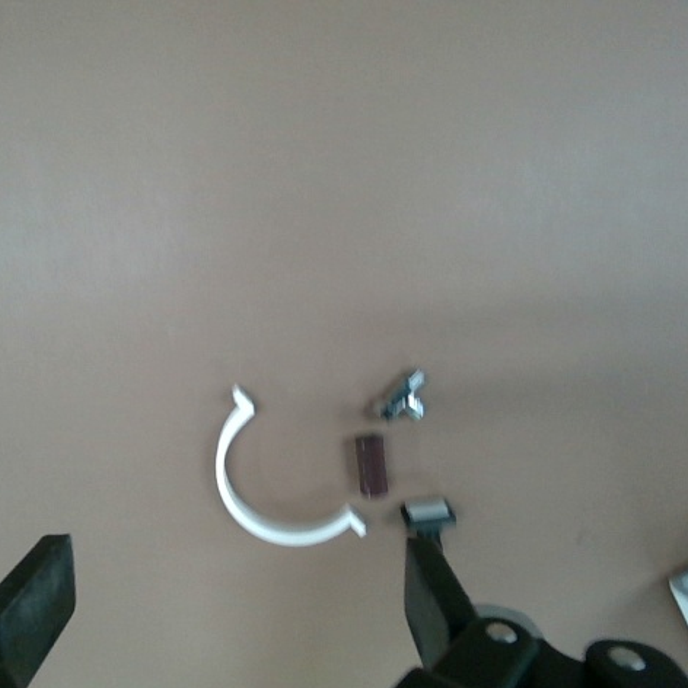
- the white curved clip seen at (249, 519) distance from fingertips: 432 millimetres
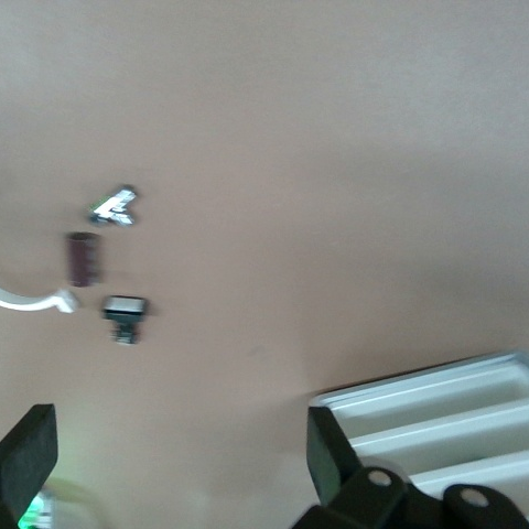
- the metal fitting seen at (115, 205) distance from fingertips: 358 millimetres
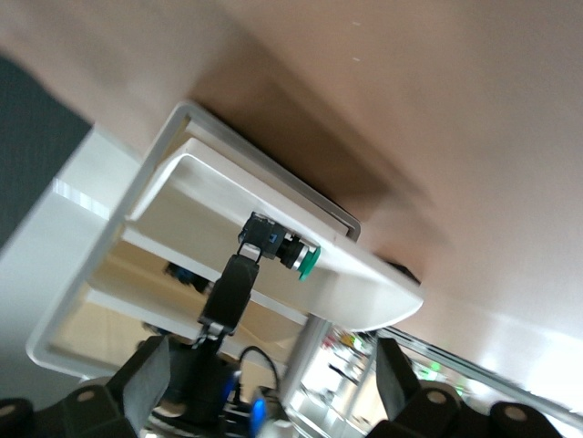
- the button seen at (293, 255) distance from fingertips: 189 millimetres
